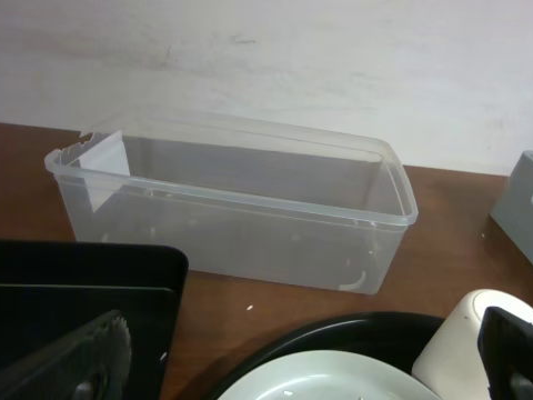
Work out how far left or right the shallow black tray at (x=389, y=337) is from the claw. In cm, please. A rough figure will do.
right 7 cm
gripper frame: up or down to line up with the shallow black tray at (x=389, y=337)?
down
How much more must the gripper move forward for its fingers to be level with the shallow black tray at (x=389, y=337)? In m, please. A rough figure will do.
0.15 m
